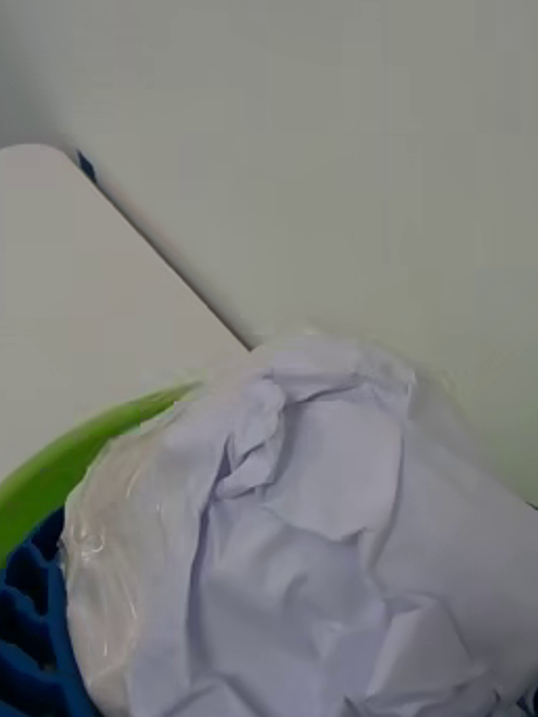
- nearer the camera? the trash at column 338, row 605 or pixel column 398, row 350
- The trash at column 338, row 605.
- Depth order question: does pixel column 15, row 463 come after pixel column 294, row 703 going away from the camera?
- Yes.
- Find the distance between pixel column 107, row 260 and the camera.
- Roughly 57.1 centimeters.
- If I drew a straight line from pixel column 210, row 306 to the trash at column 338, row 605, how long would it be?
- Roughly 48.3 centimeters.
